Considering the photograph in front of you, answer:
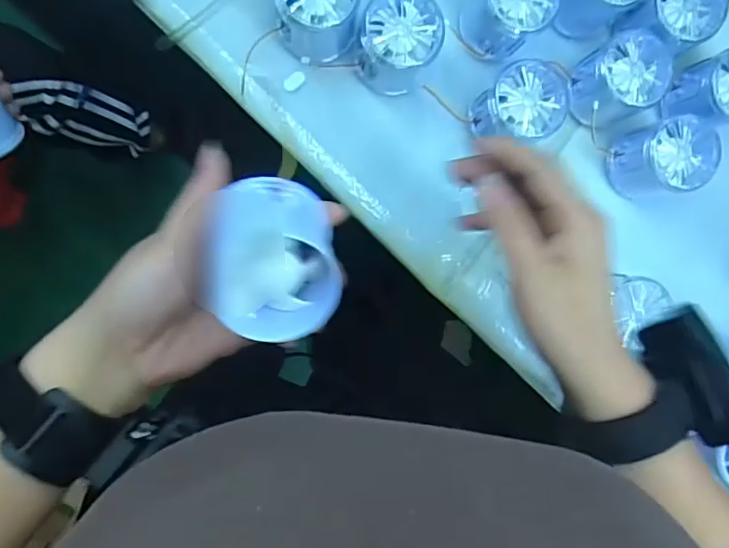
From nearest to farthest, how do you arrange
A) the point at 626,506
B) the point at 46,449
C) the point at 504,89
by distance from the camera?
the point at 626,506, the point at 46,449, the point at 504,89

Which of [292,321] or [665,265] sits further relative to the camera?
[665,265]

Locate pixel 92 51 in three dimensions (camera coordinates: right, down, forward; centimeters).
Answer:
(-47.4, -38.8, 94.9)

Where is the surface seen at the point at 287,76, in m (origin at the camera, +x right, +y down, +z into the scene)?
(-0.058, -0.147, 0.404)

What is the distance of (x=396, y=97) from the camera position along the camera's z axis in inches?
16.16

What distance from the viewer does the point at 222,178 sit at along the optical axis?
24.7cm

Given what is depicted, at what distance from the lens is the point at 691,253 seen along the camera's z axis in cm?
46.4

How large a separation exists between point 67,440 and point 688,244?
1.562 ft

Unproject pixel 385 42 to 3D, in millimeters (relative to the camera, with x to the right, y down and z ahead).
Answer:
(15, -157, 366)

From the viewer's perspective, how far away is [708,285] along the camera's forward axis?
46.2cm

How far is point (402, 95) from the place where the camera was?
410mm

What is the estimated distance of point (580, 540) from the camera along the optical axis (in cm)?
15.5

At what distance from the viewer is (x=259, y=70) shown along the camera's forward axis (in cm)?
39.9

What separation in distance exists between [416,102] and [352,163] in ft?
0.22

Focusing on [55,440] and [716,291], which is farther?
[716,291]

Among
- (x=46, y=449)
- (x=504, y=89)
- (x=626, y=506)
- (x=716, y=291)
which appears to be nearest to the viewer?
(x=626, y=506)

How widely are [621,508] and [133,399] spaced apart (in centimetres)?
20.2

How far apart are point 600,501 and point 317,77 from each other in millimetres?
341

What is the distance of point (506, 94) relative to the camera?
377mm

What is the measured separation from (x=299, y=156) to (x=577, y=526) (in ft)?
1.07

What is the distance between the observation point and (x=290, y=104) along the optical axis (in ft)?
1.35

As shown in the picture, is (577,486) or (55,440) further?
(55,440)

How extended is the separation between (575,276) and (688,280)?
295 millimetres
